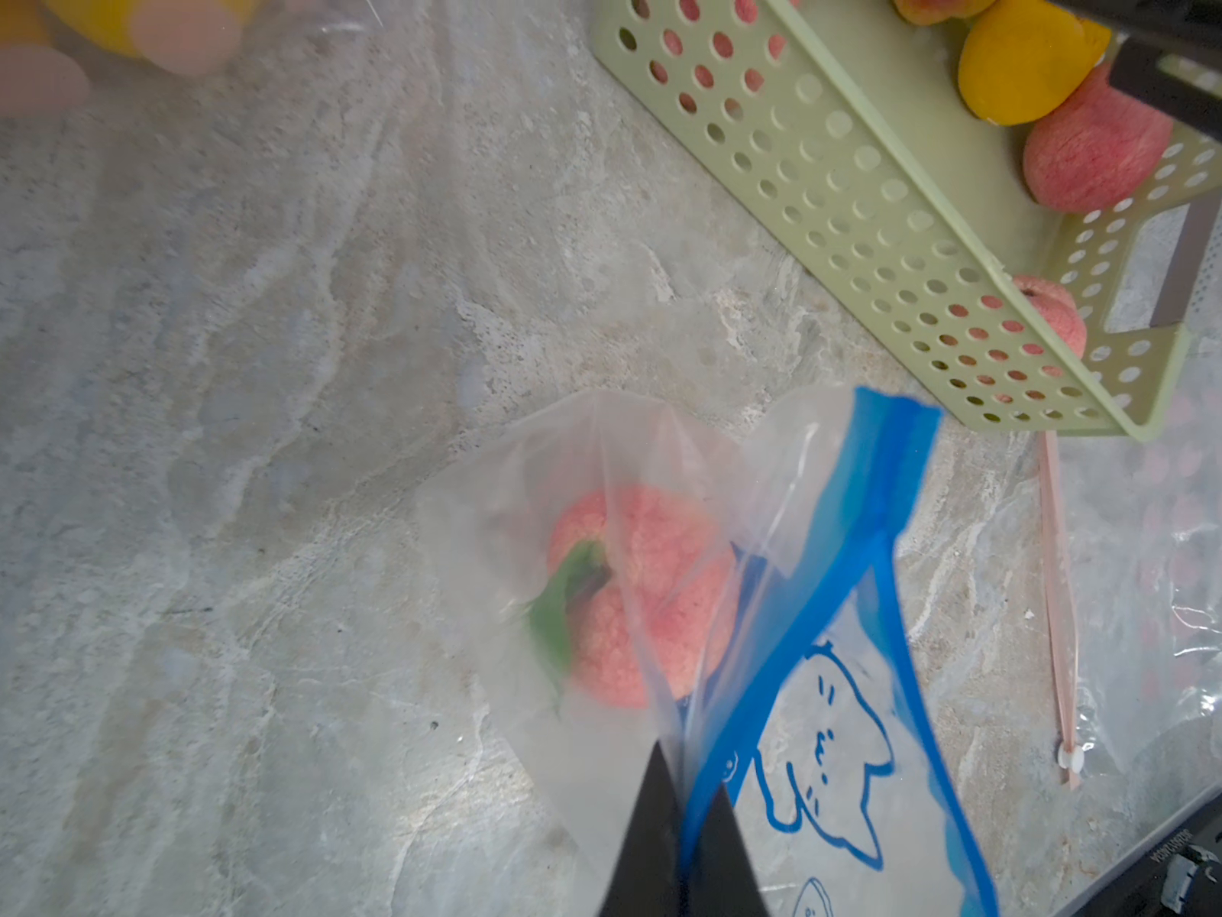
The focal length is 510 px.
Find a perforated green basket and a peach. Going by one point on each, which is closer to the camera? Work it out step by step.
Perforated green basket: at (814, 106), depth ≈ 17.1 cm
Peach: at (1094, 147), depth ≈ 27.0 cm
Depths: 17.1 < 27.0
Closer to the camera: perforated green basket
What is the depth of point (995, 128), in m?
0.303
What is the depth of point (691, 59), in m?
0.183
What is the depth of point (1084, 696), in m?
0.335
